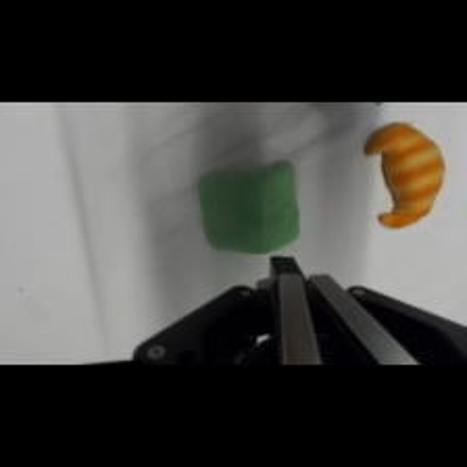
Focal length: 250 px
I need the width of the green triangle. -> 9.9 centimetres
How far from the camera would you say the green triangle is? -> 23.4 centimetres
